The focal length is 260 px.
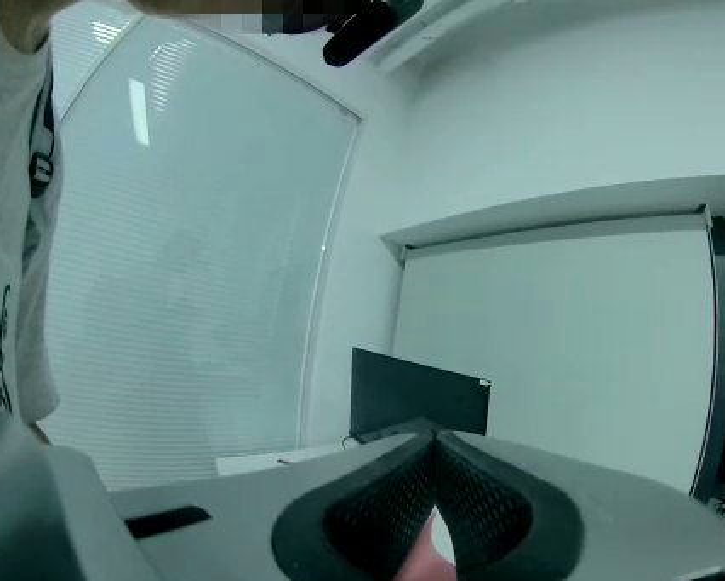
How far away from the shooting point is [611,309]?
55.2 centimetres

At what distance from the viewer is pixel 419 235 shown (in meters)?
1.26

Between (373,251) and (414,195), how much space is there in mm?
362

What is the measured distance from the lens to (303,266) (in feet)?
3.94

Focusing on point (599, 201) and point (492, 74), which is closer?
point (599, 201)

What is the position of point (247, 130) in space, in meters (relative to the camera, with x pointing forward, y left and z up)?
(1.053, 0.535, 0.695)

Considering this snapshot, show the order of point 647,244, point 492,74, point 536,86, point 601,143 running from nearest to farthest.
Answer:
point 647,244 < point 601,143 < point 536,86 < point 492,74

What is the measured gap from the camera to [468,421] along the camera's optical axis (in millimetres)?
530

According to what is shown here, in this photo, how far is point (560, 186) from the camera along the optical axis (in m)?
0.64

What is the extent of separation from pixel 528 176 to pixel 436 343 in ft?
2.61

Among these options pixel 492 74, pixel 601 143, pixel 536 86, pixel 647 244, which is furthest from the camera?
pixel 492 74

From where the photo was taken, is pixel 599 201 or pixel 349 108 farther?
pixel 349 108

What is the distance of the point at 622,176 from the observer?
477mm

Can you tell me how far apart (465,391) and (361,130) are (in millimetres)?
1417

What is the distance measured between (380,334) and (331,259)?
47.4cm

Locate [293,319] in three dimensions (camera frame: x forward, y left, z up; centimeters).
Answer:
(116.7, 30.9, -12.6)

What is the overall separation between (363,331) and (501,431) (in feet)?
2.65

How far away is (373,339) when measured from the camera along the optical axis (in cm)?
136.0

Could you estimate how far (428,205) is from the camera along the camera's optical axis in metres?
1.14

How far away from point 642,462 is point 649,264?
62.1cm

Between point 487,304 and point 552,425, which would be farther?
point 487,304

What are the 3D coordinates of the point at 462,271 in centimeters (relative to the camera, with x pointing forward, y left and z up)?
(107.8, -43.7, 8.7)

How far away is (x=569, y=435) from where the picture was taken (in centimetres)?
57.3
